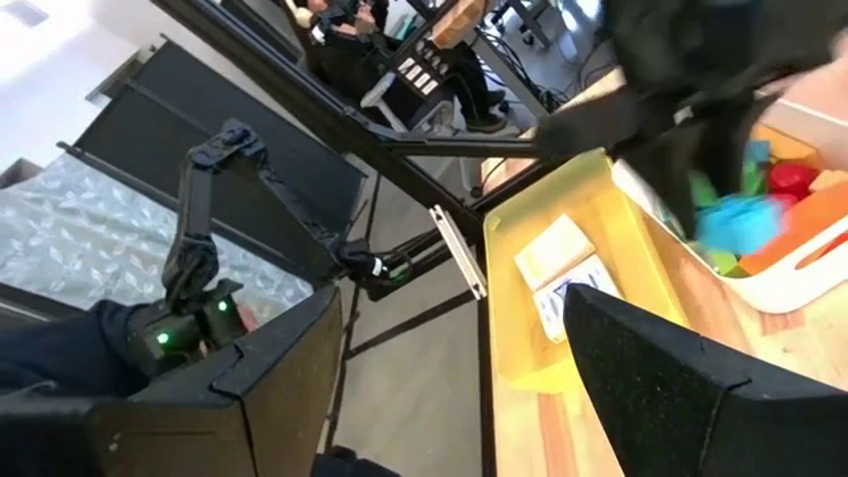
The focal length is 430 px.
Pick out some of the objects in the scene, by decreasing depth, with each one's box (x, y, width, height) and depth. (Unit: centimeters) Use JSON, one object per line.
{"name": "black chair", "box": [299, 52, 158, 83], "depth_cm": 198.5}
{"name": "yellow plastic tray", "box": [484, 150, 202, 244], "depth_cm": 56.3}
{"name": "wooden block", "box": [514, 215, 81, 77], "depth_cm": 54.2}
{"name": "green toy block", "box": [708, 250, 30, 26], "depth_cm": 37.2}
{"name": "red toy", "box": [768, 162, 52, 39], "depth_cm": 35.8}
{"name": "red toy", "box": [770, 192, 29, 20], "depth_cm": 35.4}
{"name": "wooden block", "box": [810, 170, 38, 22], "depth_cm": 34.3}
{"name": "white plastic bin", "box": [612, 101, 236, 212], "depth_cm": 32.1}
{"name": "orange toy block", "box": [739, 182, 109, 94], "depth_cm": 30.2}
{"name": "green toy block", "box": [689, 171, 29, 37], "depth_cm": 26.0}

